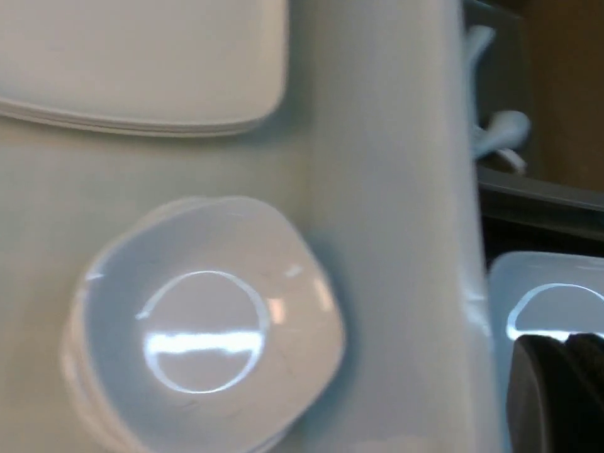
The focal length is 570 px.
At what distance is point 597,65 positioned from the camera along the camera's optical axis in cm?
51.3

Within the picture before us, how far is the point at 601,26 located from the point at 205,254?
1.438 feet

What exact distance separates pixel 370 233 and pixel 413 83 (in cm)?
9.2

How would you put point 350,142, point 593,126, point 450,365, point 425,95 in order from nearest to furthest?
1. point 450,365
2. point 425,95
3. point 350,142
4. point 593,126

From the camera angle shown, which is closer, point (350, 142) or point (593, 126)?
point (350, 142)

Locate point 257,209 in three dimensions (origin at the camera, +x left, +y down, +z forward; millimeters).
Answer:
(25, -9, 321)

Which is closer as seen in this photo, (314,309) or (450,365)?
(450,365)

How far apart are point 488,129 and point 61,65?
0.354 meters

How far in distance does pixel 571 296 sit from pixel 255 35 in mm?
354

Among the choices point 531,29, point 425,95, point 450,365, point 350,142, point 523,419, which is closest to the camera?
point 523,419

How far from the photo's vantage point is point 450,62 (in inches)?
12.68

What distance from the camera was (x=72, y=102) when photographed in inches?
13.54

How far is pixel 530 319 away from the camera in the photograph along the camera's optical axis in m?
0.476

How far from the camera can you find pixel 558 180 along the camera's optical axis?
51.9 cm

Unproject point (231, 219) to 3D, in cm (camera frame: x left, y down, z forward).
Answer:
(3.9, -0.4, 31.9)

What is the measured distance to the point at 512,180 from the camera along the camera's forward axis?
1.315 ft

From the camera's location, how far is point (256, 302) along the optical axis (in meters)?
0.329

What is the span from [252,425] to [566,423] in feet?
0.760

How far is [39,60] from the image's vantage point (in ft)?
1.157

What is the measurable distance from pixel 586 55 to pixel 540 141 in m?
0.088

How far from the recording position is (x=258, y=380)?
1.020 feet

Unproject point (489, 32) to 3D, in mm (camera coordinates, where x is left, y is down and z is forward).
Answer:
(-193, -200, 578)
